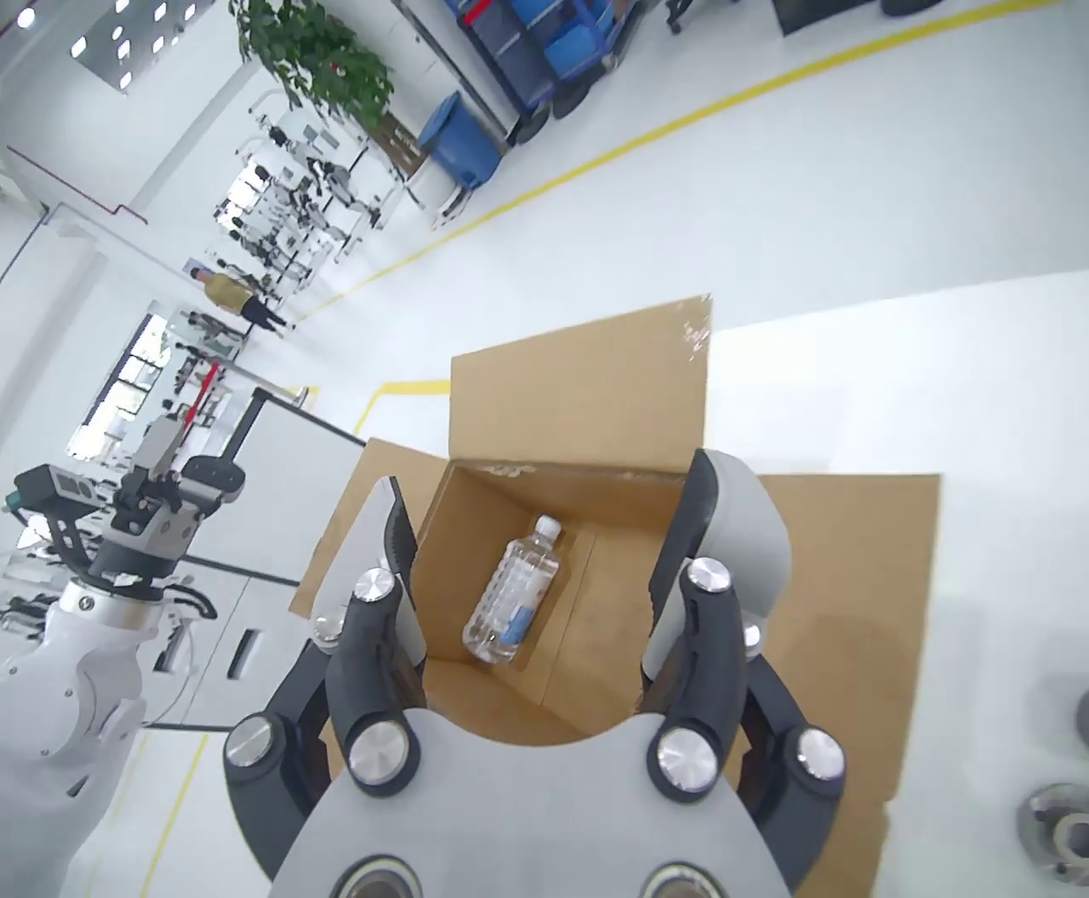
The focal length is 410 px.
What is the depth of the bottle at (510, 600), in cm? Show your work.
True size ~ 17.7 cm
Endpoints: (480, 658), (553, 519)
Apparent size = sqrt((553 - 480)**2 + (658 - 519)**2) = 157 px
Distance = focal length * true size / apparent size = 410 * 17.7 / 157 = 46.2 cm
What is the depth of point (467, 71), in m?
2.90
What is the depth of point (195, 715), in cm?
77.1
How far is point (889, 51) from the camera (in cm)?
136.7
